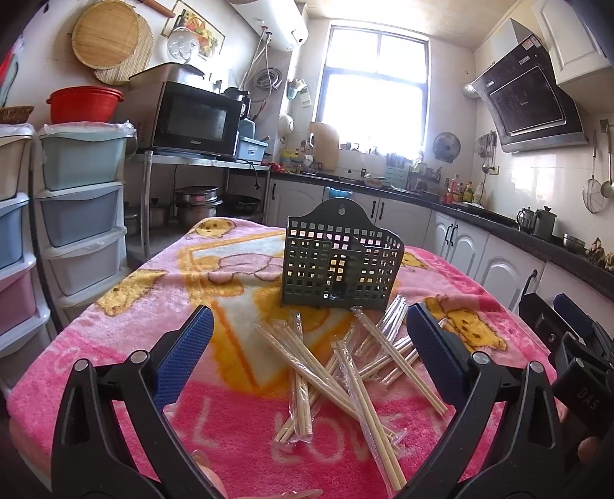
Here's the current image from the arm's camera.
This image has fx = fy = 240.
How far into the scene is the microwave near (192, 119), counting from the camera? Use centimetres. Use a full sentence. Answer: The range from the camera to the microwave near (192, 119) is 73.2 centimetres.
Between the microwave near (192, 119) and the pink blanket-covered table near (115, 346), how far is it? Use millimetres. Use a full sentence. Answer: The straight-line distance between the pink blanket-covered table near (115, 346) and the microwave near (192, 119) is 835 millimetres.
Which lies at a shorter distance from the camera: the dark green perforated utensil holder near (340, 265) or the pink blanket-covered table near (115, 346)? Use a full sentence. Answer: Of the dark green perforated utensil holder near (340, 265) and the pink blanket-covered table near (115, 346), the lower depth value goes to the pink blanket-covered table.
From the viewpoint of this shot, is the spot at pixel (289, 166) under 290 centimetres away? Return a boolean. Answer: True
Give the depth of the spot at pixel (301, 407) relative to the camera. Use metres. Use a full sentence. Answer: The camera sees the spot at pixel (301, 407) at a depth of 0.167 metres.
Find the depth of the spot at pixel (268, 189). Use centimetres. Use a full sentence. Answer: Along the camera's viewing axis, the spot at pixel (268, 189) is 174.5 centimetres out.
